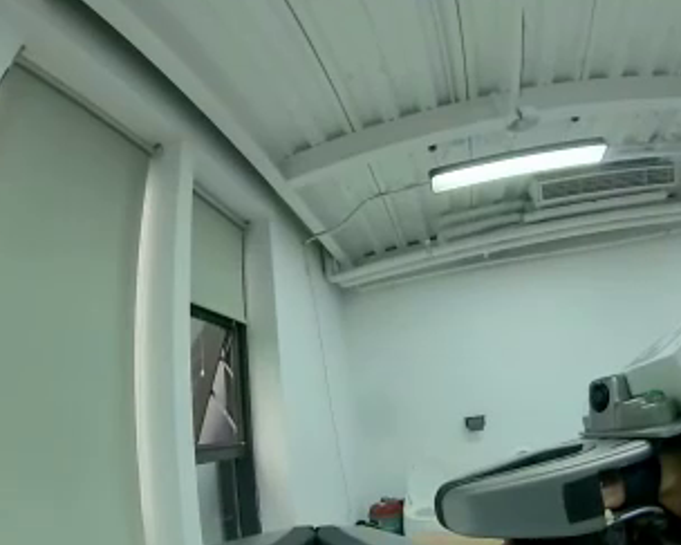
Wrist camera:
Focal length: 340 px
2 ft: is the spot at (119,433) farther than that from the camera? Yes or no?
yes
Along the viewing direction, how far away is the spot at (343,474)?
8 ft
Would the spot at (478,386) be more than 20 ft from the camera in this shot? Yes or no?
no
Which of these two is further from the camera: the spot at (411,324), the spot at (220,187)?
the spot at (411,324)
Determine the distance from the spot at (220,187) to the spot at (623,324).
11 ft
